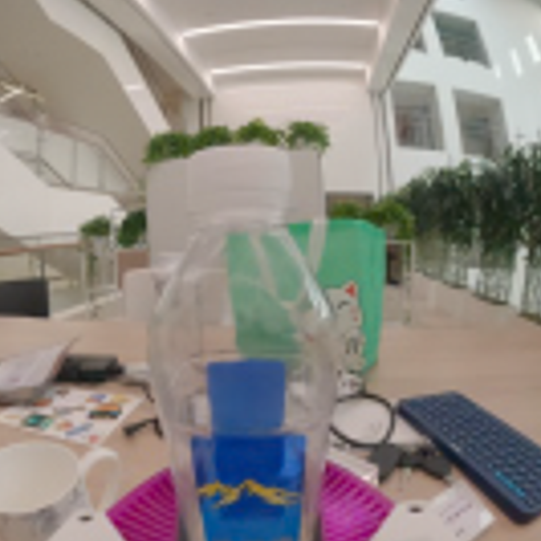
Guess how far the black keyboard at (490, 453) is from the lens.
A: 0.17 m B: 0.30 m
B
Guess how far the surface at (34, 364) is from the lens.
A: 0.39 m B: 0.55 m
B
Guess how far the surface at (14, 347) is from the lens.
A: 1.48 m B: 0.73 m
B
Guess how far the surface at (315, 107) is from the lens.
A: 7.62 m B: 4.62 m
A
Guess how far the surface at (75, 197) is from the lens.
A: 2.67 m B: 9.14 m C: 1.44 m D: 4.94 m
D
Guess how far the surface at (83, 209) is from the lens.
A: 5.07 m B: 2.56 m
A
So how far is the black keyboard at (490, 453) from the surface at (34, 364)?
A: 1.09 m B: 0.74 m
B
